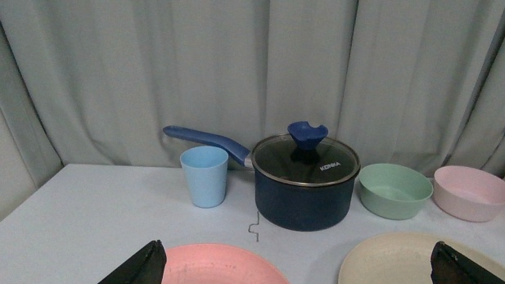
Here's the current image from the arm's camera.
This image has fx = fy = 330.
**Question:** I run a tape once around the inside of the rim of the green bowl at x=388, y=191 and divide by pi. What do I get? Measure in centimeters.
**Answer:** 11 cm

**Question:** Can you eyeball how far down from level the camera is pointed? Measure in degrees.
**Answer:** 26°

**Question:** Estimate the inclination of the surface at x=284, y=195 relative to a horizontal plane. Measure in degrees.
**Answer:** 83°

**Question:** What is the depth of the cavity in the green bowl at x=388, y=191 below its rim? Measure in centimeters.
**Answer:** 4 cm

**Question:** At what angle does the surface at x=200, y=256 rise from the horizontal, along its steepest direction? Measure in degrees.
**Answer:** 41°

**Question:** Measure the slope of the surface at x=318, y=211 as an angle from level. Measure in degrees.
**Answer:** 85°

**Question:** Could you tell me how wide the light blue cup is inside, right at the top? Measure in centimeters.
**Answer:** 7 cm

